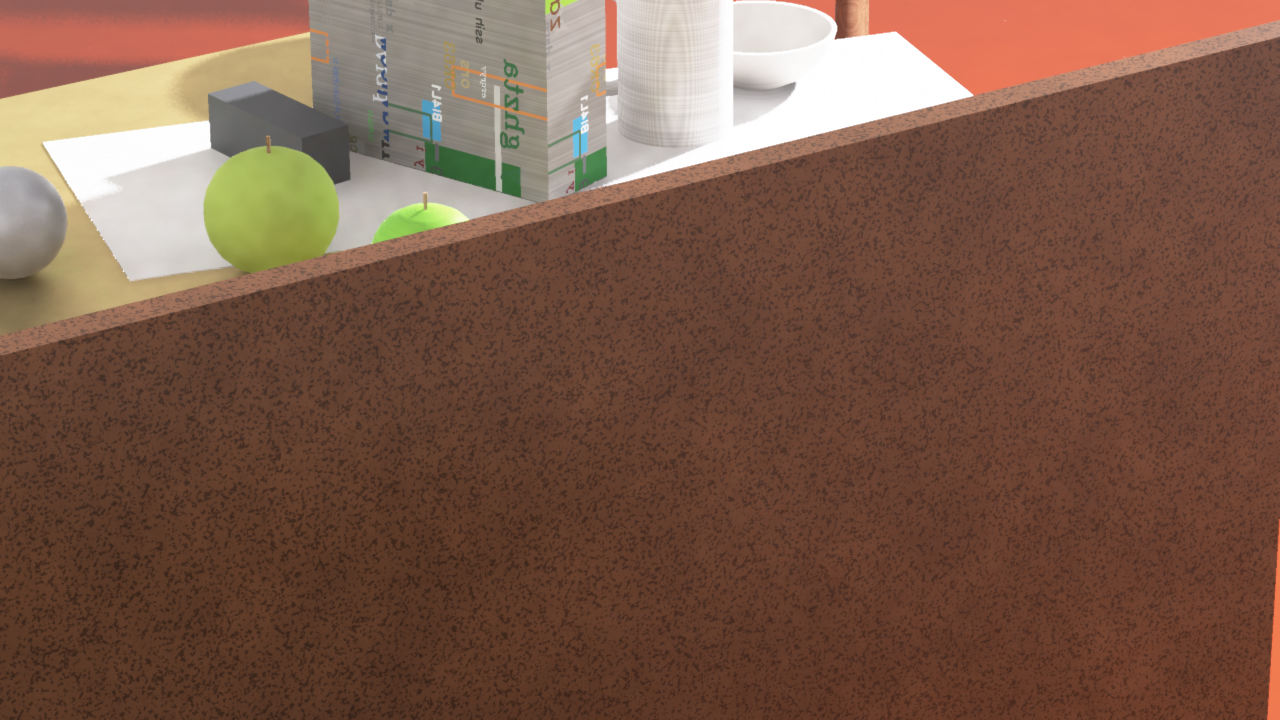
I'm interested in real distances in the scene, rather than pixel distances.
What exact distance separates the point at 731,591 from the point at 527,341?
0.667ft

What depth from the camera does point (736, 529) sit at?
212.3cm

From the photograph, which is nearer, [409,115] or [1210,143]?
[1210,143]

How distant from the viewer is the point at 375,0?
2.637m

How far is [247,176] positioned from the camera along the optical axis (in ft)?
8.115

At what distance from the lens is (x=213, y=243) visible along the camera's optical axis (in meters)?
2.494

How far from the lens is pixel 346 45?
2664 millimetres

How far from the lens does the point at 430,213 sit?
2.439m

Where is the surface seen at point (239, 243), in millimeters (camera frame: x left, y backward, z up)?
(233, -2475, 68)

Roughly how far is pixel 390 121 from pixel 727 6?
0.737 ft

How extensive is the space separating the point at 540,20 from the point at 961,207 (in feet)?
1.638

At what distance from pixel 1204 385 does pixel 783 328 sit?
0.960ft

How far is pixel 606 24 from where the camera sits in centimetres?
492.8

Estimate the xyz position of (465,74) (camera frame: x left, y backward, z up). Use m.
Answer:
(0.107, -2.612, 0.175)

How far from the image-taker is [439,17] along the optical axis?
2.609 m

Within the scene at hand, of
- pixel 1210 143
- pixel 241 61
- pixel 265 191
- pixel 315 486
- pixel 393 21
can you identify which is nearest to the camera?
pixel 315 486

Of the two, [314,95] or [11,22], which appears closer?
[314,95]
